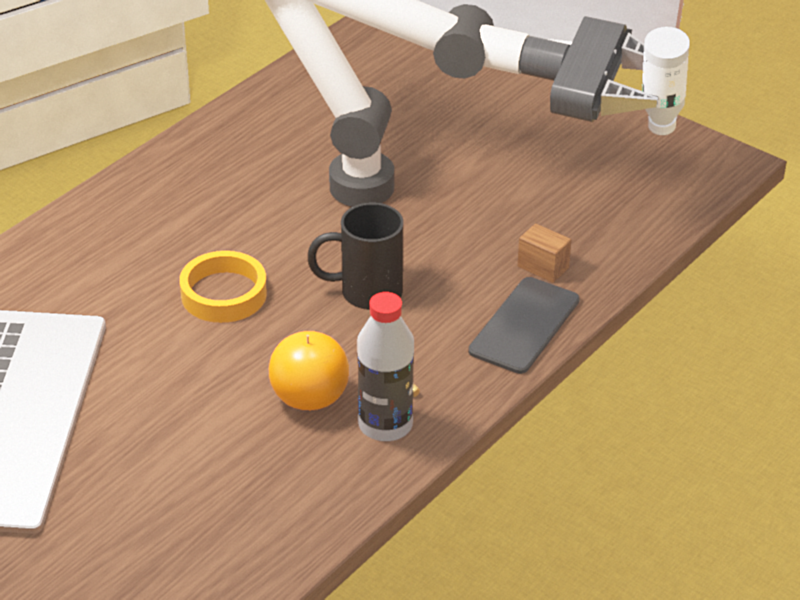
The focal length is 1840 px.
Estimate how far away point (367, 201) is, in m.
2.12
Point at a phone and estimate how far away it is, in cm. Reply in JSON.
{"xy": [524, 325], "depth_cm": 195.7}
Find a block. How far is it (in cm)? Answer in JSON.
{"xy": [544, 253], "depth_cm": 200.6}
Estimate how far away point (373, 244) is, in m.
1.93
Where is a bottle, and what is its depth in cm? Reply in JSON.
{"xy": [665, 76], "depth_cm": 193.0}
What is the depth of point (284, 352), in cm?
183.2
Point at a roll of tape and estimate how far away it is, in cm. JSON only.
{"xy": [224, 307], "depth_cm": 195.6}
